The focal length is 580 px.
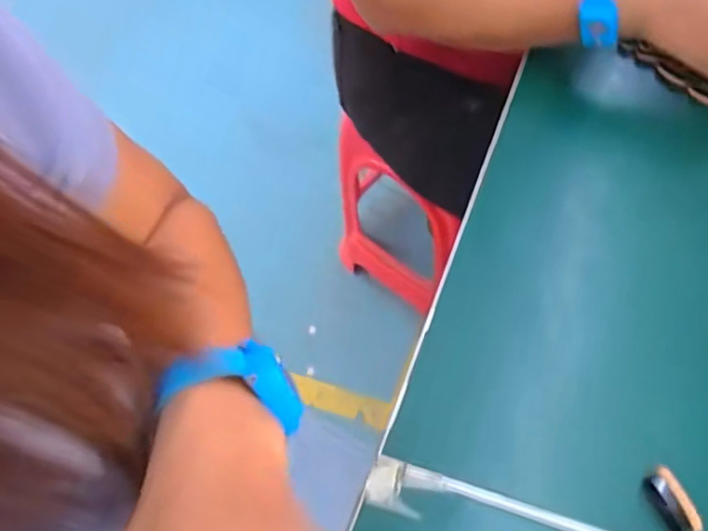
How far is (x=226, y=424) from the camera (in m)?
0.24

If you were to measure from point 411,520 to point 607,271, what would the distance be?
30.9 cm

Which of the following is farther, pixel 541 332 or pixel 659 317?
pixel 541 332

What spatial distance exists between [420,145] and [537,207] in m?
0.17

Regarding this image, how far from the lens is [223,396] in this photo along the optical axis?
0.25 meters

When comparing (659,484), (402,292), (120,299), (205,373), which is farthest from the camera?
(402,292)

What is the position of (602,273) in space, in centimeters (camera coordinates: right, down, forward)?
(23.2, 0.9, 50.9)

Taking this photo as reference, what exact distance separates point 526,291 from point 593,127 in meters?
0.17

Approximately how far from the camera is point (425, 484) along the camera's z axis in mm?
320

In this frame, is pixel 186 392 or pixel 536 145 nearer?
pixel 186 392

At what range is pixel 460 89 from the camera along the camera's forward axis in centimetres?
60.5

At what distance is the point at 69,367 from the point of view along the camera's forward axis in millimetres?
212

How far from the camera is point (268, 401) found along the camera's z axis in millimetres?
259

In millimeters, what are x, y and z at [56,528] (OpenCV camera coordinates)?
(-90, 81, 209)

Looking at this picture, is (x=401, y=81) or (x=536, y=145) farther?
(x=401, y=81)

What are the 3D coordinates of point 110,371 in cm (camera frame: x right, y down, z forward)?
(-8.3, 3.6, 22.5)

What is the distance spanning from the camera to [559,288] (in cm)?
52.7

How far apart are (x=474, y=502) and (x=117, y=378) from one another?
0.623 feet

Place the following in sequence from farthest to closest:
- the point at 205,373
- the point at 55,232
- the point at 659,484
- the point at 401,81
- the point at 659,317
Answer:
the point at 401,81, the point at 659,317, the point at 659,484, the point at 205,373, the point at 55,232

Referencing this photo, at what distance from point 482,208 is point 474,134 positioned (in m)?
0.09

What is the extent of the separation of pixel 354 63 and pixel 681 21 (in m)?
0.38

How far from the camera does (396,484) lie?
12.70 inches

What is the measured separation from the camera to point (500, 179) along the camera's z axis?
53.2cm
